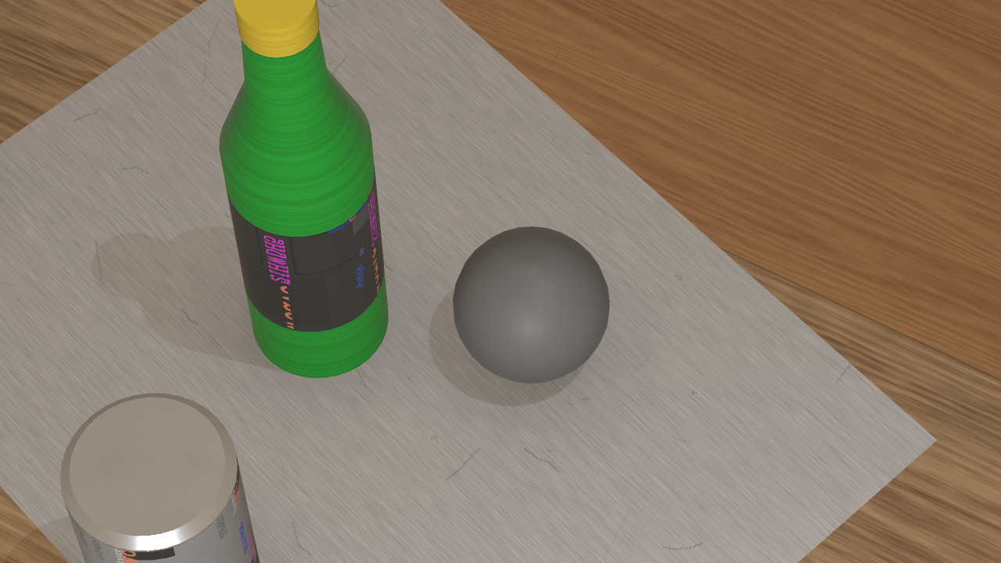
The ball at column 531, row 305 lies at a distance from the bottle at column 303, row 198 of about 118 millimetres.
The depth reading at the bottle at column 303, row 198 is 995 millimetres.
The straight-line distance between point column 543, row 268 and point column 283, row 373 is 131 millimetres.
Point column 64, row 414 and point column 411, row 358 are 151 millimetres apart.
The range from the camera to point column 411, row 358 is 1119 millimetres.
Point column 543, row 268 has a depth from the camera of 1064 millimetres.
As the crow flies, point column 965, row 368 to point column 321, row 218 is 298 millimetres.
